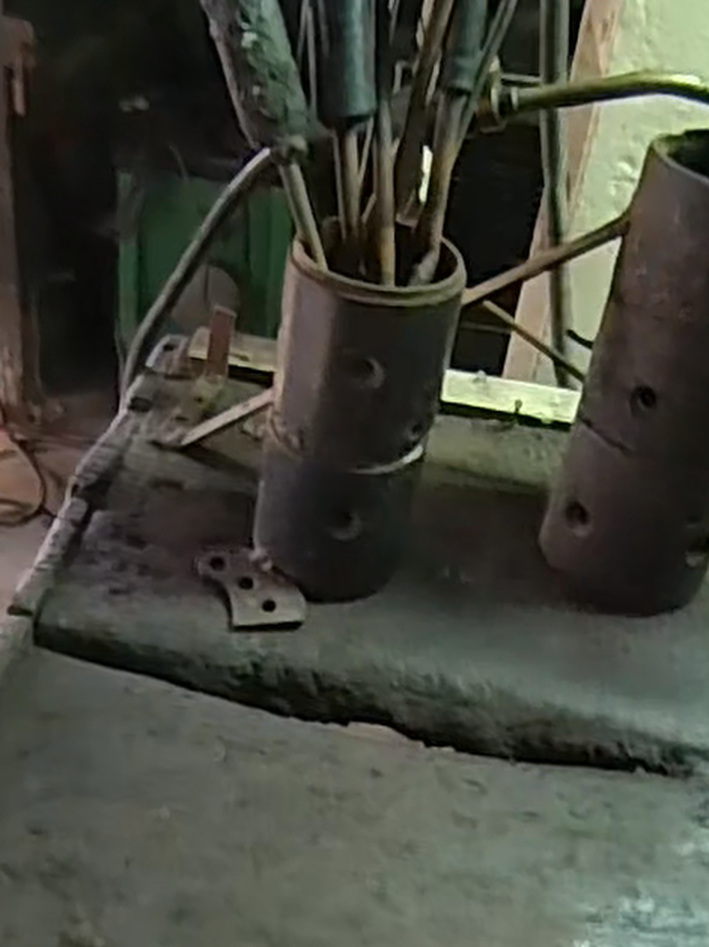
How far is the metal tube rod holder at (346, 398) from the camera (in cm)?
52.6
